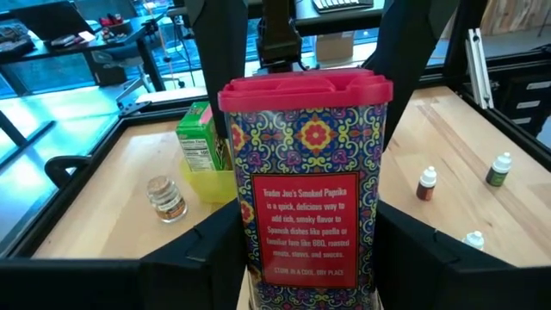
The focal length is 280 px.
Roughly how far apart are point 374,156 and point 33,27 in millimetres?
2430

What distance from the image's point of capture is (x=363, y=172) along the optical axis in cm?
7.5

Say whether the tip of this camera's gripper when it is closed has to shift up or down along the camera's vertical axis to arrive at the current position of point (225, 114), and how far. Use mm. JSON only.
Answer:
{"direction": "up", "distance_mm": 31}

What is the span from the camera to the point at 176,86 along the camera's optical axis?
8.894 feet

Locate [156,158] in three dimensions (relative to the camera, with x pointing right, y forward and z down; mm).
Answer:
(-228, 519, 0)

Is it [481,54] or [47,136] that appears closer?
[481,54]

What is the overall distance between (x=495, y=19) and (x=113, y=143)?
12.345 ft

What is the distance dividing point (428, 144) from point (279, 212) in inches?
17.43

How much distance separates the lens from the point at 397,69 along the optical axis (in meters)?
0.085

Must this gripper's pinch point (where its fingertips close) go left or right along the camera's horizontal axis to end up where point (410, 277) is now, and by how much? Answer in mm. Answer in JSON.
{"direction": "right", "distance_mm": 23}

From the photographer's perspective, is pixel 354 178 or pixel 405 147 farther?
pixel 405 147

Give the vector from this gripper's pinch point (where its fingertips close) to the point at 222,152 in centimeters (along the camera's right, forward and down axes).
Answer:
(-8.7, 27.5, -2.6)

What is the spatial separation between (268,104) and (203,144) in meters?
0.297

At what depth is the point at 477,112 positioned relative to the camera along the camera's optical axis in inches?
19.74

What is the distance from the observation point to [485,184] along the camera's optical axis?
369 mm

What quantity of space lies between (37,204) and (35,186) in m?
0.244

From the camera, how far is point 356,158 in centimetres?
7.4

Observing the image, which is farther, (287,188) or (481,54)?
(481,54)

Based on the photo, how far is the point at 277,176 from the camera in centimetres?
7.8

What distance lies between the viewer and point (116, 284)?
3.6cm

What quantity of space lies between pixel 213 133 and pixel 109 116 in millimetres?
2754

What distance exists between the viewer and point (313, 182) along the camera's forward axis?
7.7cm

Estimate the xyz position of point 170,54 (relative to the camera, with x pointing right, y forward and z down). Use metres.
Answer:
(-0.896, 2.317, -0.861)

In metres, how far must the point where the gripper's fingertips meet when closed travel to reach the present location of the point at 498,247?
0.309

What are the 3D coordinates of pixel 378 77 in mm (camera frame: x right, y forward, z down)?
(25, 70, -20)

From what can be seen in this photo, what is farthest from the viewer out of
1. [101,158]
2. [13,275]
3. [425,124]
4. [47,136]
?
[47,136]

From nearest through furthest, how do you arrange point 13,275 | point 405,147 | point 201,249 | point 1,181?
1. point 13,275
2. point 201,249
3. point 405,147
4. point 1,181
